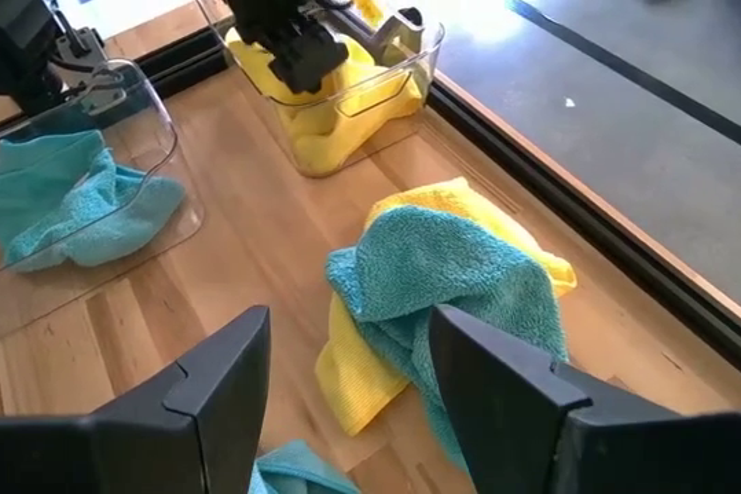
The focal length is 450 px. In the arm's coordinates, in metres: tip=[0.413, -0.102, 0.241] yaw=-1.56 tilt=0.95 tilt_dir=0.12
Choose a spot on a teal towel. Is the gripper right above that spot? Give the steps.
Teal towel: pixel (66, 205)
Going straight down, the gripper lands at: (381, 465)
Error right in the image ~ -0.272 m
Error up in the image ~ 0.212 m
Image right, in the arm's axes = (cos(yaw), sin(yaw)) = (cos(-1.56), sin(-1.56)) = (0.011, -1.000)
Image up, in the arm's axes = (-sin(yaw), cos(yaw)) = (1.000, 0.011)
Move = error right * image right + error up * image up = -0.272 * (0.011, -1.000) + 0.212 * (1.000, 0.011) = (0.209, 0.274) m
New position = tip + move = (0.413, -0.102) + (0.209, 0.274) = (0.622, 0.172) m
Distance to move = sqrt(0.209**2 + 0.274**2) = 0.345 m
Lined up (within 0.02 m)? 0.345 >= 0.02, so no
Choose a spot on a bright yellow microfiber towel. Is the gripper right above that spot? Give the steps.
Bright yellow microfiber towel: pixel (359, 381)
Going straight down, the gripper lands at: (381, 465)
Error right in the image ~ -0.011 m
Error up in the image ~ 0.052 m
Image right, in the arm's axes = (cos(yaw), sin(yaw)) = (cos(-1.56), sin(-1.56)) = (0.011, -1.000)
Image up, in the arm's axes = (-sin(yaw), cos(yaw)) = (1.000, 0.011)
Move = error right * image right + error up * image up = -0.011 * (0.011, -1.000) + 0.052 * (1.000, 0.011) = (0.052, 0.012) m
New position = tip + move = (0.413, -0.102) + (0.052, 0.012) = (0.465, -0.090) m
Distance to move = sqrt(0.052**2 + 0.012**2) = 0.053 m
Lined up (within 0.02 m)? 0.053 >= 0.02, so no
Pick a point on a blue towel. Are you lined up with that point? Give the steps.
Blue towel: pixel (289, 472)
Going straight down, the gripper lands at: (381, 465)
Error right in the image ~ -0.061 m
Error up in the image ~ -0.007 m
Image right, in the arm's axes = (cos(yaw), sin(yaw)) = (cos(-1.56), sin(-1.56)) = (0.011, -1.000)
Image up, in the arm's axes = (-sin(yaw), cos(yaw)) = (1.000, 0.011)
Move = error right * image right + error up * image up = -0.061 * (0.011, -1.000) + (-0.007) * (1.000, 0.011) = (-0.008, 0.061) m
New position = tip + move = (0.413, -0.102) + (-0.008, 0.061) = (0.405, -0.041) m
Distance to move = sqrt((-0.008)**2 + 0.061**2) = 0.062 m
Lined up (within 0.02 m)? 0.062 >= 0.02, so no
